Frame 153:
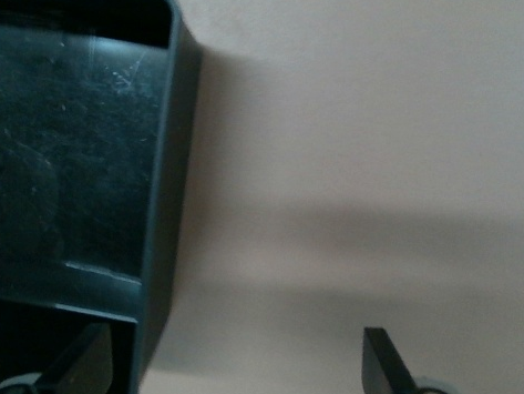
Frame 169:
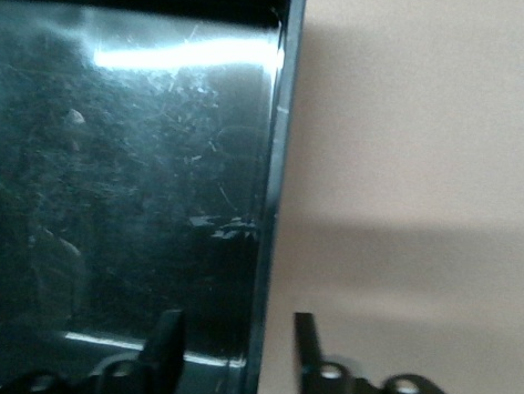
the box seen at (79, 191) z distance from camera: 216 millimeters
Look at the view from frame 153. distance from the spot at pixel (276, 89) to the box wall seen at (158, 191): 129 millimeters
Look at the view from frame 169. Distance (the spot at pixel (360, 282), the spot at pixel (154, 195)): 113 millimeters
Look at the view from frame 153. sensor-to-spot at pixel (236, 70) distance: 309 millimeters
